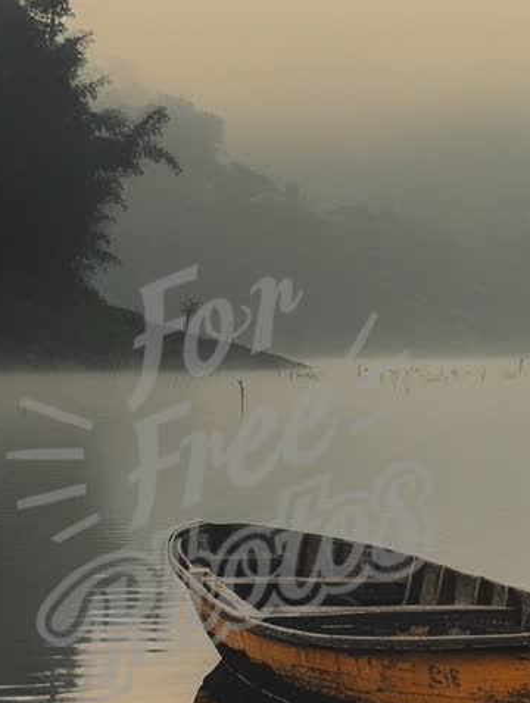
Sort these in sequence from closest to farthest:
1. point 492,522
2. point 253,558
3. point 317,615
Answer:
point 317,615
point 253,558
point 492,522

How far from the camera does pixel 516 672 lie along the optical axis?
710 inches

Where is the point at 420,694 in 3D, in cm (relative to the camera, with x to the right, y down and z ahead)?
(138, 304, 1894)

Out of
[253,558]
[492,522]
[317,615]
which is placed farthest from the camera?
[492,522]

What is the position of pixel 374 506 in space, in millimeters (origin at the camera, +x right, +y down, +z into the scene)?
(2559, 3626, 49870)

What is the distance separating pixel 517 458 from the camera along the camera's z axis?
2556 inches

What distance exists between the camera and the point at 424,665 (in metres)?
18.8

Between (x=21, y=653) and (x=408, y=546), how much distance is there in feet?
50.1

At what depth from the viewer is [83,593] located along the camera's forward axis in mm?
31285

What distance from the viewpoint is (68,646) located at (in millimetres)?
25854

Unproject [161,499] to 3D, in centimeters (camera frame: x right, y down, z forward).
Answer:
(-234, 335, 4850)

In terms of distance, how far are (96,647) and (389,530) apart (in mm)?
17893

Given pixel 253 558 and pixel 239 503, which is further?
pixel 239 503

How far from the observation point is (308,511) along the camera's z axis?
49226 mm

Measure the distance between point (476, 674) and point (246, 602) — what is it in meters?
5.05

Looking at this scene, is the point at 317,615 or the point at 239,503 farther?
the point at 239,503

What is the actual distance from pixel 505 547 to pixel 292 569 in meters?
12.6

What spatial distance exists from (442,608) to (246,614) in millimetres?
1996

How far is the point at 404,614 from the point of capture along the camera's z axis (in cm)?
2149

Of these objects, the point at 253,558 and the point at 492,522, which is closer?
the point at 253,558

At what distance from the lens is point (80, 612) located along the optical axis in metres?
29.2

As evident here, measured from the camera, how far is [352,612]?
21517 mm

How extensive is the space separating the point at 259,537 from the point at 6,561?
913cm
